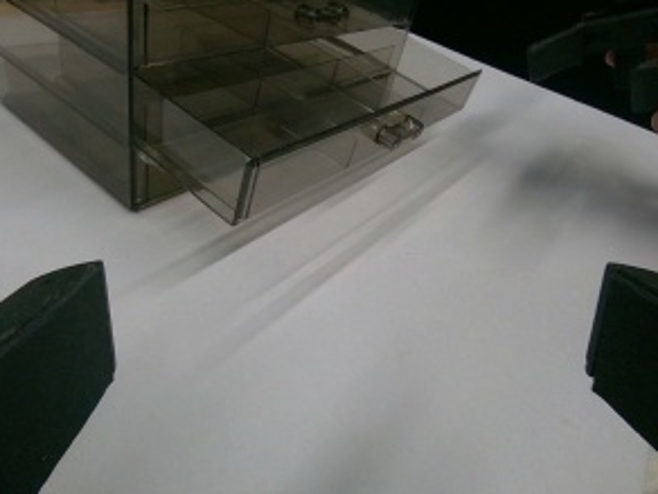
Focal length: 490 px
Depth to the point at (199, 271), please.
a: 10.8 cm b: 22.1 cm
b
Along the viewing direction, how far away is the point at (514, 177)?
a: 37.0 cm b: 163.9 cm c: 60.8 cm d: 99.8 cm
a
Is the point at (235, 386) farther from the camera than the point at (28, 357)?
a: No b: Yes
b
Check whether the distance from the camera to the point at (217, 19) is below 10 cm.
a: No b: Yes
a
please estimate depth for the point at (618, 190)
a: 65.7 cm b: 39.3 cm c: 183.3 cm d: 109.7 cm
b
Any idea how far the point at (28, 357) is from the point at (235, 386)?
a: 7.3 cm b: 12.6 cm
b
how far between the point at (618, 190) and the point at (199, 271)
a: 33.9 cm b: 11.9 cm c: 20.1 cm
a
